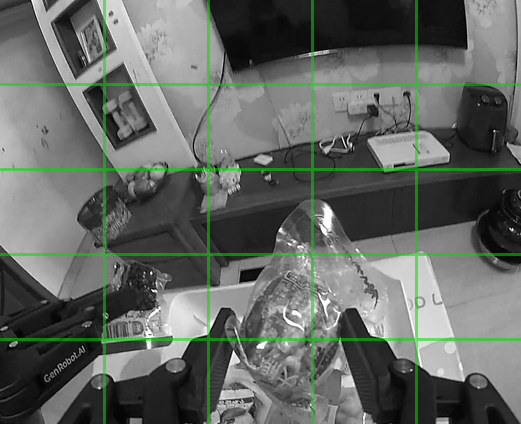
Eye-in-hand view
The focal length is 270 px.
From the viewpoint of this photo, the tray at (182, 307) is 36 centimetres away.
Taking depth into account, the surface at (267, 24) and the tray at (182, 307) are 101 centimetres apart.
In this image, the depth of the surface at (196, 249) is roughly 113 centimetres.
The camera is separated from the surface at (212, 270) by 124 centimetres.
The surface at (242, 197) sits 111 centimetres from the camera.
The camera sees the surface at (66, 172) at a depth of 184 centimetres.
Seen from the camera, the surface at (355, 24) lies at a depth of 81 centimetres.
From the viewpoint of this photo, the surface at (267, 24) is 85 centimetres away.
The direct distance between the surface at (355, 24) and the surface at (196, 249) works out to 115 centimetres.
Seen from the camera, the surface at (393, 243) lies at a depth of 113 centimetres.
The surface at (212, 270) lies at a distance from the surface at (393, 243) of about 88 centimetres.
